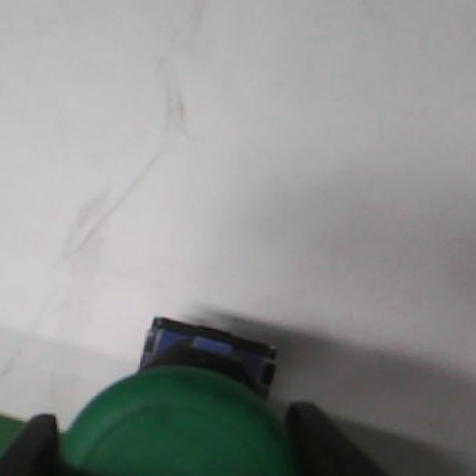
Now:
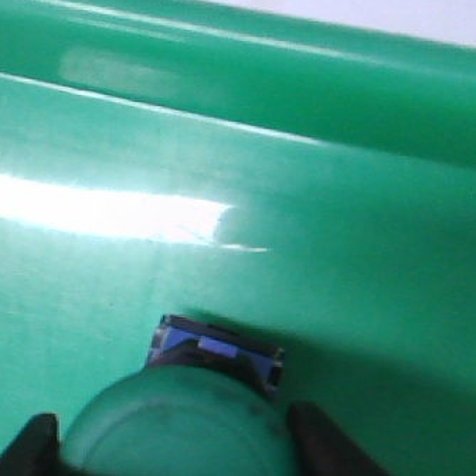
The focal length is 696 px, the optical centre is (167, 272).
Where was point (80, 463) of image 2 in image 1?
moved
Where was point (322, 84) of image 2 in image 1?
out of view
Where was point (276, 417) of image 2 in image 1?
on the gripper
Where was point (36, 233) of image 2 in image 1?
out of view
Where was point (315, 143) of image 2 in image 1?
out of view
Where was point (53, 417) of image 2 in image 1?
on the gripper
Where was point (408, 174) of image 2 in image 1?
out of view
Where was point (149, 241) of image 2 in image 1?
out of view
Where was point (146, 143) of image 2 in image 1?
out of view
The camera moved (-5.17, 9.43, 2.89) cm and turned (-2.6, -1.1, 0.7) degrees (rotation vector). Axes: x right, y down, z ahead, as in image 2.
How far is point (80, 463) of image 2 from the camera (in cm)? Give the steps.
Match in image 1: it moved, so can't triangulate
Estimated depth: about 10.4 cm
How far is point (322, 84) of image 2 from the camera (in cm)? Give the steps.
Match in image 1: out of view, so can't triangulate
Estimated depth: about 15.0 cm
